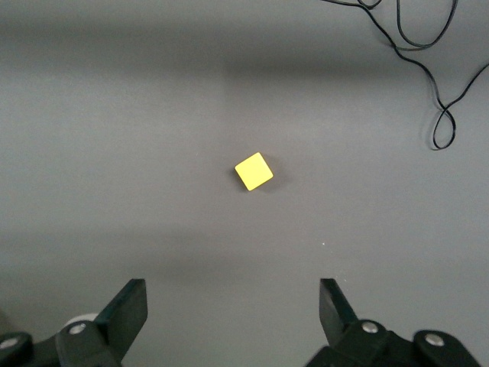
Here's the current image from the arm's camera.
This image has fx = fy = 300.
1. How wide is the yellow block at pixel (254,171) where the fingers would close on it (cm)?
4.9
